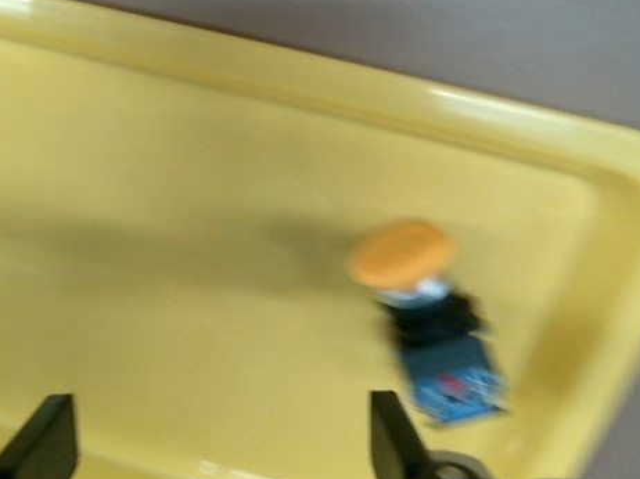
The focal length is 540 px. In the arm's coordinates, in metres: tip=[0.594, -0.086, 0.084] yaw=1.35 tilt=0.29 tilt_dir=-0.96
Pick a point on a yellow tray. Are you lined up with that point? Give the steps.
Yellow tray: pixel (108, 206)
Spot straight below the gripper: (269, 282)
Gap right in the image ≈ -0.074 m
Gap up in the image ≈ 0.032 m
Image right, in the arm's axes = (cos(yaw), sin(yaw)) = (cos(1.35), sin(1.35)) = (0.219, 0.976)
Image up, in the arm's axes = (-sin(yaw), cos(yaw)) = (-0.976, 0.219)
Move = gap right × image right + gap up × image up = -0.074 × (0.219, 0.976) + 0.032 × (-0.976, 0.219) = (-0.047, -0.065) m
New position = tip + move = (0.594, -0.086) + (-0.047, -0.065) = (0.547, -0.151) m
Length of the move = √((-0.047)² + (-0.065)²) = 0.080 m
Lined up (within 0.02 m)? 0.080 ≥ 0.02, so no
